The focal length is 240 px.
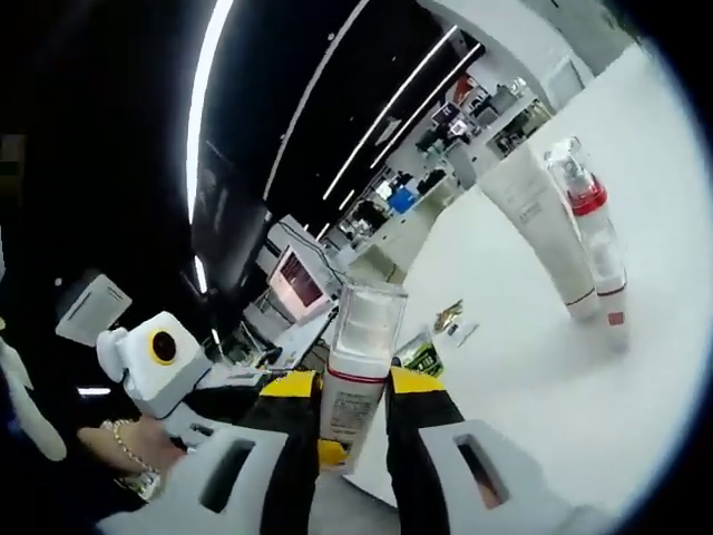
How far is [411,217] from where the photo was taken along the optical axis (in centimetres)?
267.2

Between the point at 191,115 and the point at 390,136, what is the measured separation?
499.0 centimetres

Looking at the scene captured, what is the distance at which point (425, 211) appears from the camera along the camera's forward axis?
8.875 feet

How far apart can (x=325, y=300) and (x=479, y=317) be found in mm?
495

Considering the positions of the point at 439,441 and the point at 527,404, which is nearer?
the point at 439,441

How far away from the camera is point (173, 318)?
0.479 ft

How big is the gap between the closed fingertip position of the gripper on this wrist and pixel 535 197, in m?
0.17

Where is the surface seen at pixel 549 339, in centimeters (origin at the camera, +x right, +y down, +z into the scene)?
(22.0, 8.0, 18.6)

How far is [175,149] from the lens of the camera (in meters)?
1.57

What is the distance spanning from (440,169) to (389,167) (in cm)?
351.8

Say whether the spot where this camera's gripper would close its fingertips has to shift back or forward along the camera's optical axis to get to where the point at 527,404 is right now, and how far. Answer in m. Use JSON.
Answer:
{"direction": "forward", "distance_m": 0.028}

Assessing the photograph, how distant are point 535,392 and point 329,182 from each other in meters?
5.47

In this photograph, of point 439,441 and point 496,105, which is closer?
point 439,441

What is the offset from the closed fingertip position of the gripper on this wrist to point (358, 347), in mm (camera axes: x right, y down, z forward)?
(-9, -22, -31)

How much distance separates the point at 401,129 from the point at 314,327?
5808 mm

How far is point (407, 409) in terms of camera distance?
0.07 metres

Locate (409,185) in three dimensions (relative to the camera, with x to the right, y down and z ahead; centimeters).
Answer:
(74.4, -110.0, 293.8)

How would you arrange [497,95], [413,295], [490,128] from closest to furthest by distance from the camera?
[413,295] → [490,128] → [497,95]

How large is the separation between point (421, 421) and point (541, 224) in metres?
0.18

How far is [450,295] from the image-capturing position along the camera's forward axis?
0.47 metres

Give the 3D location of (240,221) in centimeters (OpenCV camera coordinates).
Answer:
(-34.6, -14.4, 65.3)

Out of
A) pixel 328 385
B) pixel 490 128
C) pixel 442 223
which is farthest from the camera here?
pixel 490 128

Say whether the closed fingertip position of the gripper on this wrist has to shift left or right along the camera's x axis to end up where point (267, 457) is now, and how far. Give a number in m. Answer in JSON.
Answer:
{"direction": "left", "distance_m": 0.034}

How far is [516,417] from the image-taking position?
155 mm

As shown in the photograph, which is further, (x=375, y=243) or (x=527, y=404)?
(x=375, y=243)

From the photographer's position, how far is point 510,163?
0.14 m

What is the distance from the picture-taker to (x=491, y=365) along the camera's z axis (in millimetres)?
241
